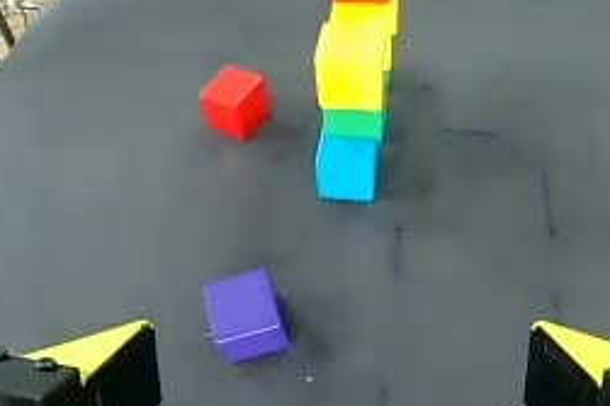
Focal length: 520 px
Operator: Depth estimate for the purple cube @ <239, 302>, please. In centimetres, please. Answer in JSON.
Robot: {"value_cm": 21.3}
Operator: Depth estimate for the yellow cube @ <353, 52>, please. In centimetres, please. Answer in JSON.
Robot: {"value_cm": 22.7}
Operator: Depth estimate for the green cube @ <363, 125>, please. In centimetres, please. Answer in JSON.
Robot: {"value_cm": 26.1}
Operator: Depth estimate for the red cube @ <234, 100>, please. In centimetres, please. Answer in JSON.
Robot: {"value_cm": 29.9}
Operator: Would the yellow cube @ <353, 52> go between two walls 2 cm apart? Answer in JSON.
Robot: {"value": false}
